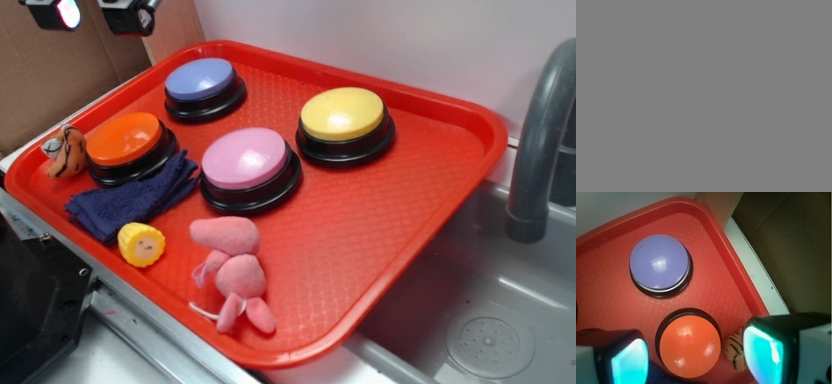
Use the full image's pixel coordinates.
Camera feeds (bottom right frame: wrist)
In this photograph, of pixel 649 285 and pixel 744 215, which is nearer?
pixel 649 285

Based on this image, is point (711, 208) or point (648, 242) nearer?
point (648, 242)

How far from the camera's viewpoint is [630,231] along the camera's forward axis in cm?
19.3

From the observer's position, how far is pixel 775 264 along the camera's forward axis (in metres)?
0.210

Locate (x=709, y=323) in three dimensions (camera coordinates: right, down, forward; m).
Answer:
(0.014, 0.039, 0.153)

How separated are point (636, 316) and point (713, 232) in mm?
163

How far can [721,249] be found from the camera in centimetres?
19.7

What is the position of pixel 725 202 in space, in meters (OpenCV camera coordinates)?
(0.035, -0.109, 0.159)

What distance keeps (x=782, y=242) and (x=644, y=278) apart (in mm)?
194

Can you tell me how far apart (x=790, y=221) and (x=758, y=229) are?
0.181ft

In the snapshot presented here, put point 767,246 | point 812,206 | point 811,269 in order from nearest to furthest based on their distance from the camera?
point 812,206 → point 811,269 → point 767,246

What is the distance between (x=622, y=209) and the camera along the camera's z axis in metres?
0.172

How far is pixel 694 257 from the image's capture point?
7.79 inches

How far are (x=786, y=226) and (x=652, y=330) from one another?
226mm

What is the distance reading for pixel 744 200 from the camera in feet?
0.653

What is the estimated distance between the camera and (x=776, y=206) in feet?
0.535

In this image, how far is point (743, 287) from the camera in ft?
0.631
